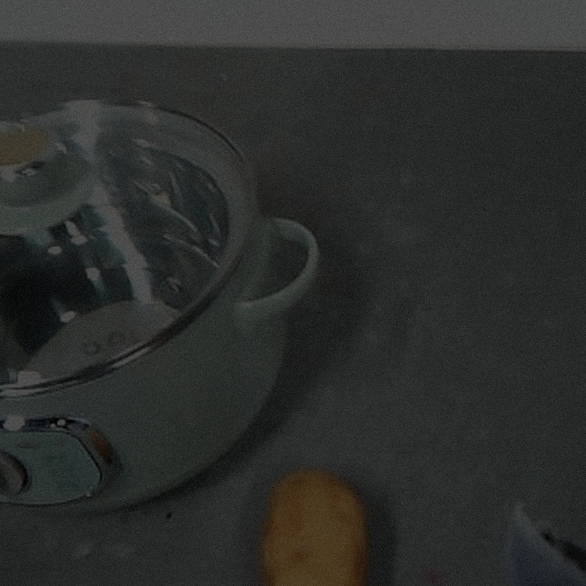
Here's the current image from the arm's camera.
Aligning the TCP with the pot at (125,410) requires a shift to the left.
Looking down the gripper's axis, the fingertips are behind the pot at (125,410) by 25.7 centimetres.
